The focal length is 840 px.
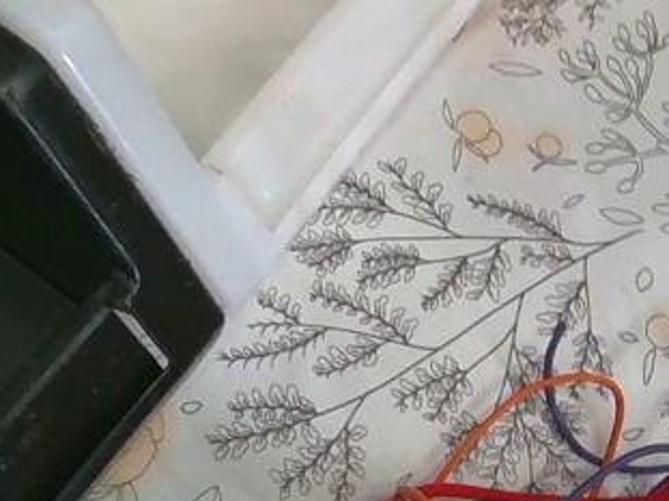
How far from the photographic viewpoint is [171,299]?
0.149 metres

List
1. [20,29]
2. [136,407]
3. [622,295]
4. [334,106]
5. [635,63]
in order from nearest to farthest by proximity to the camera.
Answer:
[20,29], [136,407], [334,106], [622,295], [635,63]

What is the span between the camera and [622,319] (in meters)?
0.216

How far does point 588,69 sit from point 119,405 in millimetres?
159

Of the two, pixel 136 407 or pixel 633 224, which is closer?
pixel 136 407

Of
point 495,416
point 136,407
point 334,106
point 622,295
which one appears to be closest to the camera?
point 136,407

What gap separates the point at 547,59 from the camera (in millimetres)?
238

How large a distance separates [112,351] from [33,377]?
0.049ft

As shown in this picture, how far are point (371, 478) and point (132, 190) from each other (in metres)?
0.090

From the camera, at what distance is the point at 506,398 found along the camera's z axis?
0.644ft

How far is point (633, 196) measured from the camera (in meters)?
0.229

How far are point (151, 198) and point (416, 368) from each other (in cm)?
8.6

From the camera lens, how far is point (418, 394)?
19.7 centimetres

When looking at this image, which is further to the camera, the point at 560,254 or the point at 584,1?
the point at 584,1

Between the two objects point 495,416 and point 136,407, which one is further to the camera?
point 495,416

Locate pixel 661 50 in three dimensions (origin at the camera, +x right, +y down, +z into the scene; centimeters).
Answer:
(8.8, -5.4, 24.7)

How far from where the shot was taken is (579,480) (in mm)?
198

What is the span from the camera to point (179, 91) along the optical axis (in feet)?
0.678

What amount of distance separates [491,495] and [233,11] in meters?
0.133

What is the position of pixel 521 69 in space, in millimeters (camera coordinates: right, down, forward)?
(49, -47, 235)

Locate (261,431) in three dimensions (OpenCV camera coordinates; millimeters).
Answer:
(-16, 41, 185)

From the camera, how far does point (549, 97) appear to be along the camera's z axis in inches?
9.19
